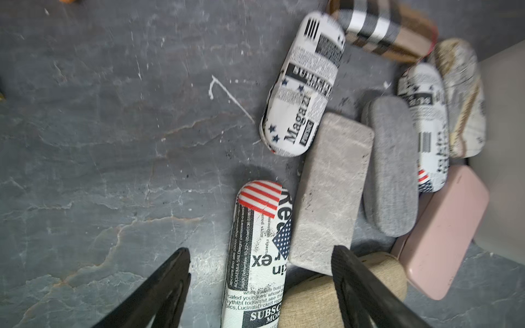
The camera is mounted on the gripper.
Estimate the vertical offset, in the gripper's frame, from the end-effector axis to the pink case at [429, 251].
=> It's 111 mm down in the gripper's frame.
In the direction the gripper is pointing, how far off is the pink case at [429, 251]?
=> Close to 89 mm.
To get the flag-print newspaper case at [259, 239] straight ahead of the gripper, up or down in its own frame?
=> Shift down.
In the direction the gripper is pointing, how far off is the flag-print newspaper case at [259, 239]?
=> Close to 61 mm.
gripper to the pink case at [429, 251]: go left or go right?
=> Easy: right.
